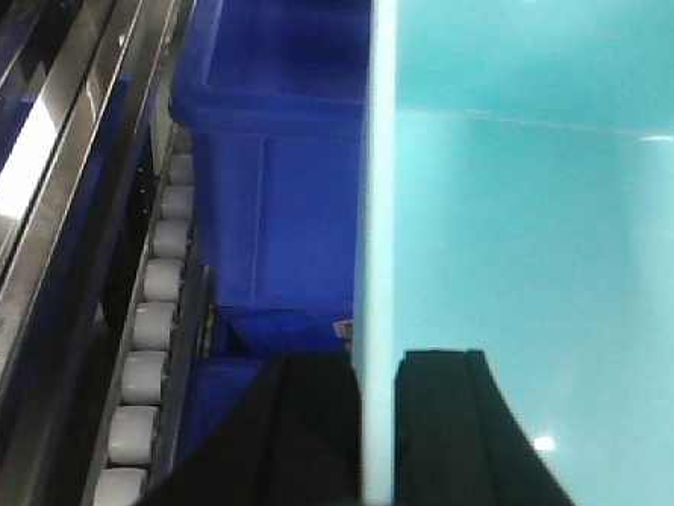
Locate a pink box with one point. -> I don't see a pink box.
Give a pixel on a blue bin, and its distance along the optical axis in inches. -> (623, 234), 9.1 inches
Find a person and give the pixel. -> This photo doesn't show any person.
